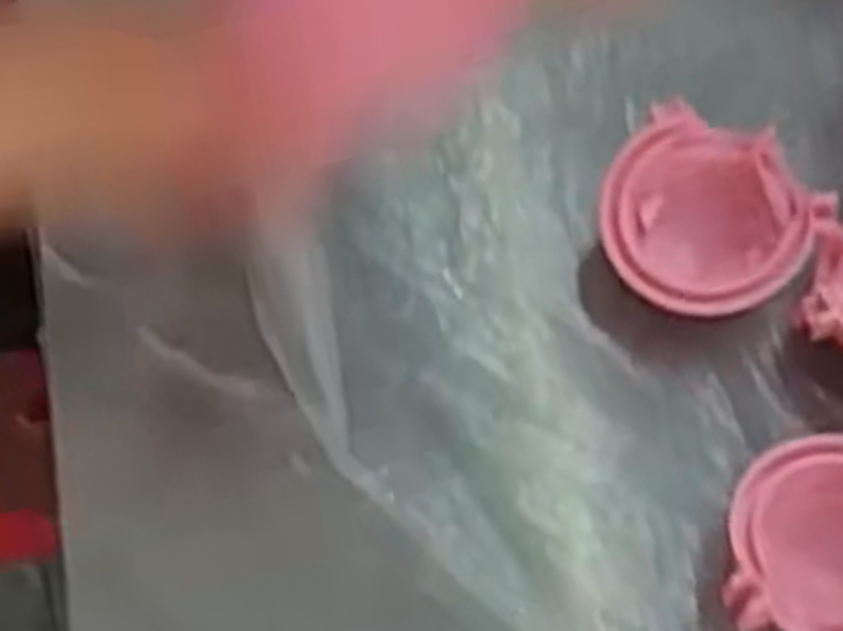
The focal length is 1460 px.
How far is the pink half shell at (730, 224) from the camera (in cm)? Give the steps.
Endpoints: (621, 145), (790, 287)
Physical size ~ 3.2 cm
Apparent size = sqrt((790 - 621)**2 + (287 - 145)**2) = 221 px
Distance = focal length * physical size / apparent size = 1460 * 3.2 / 221 = 21.1 cm
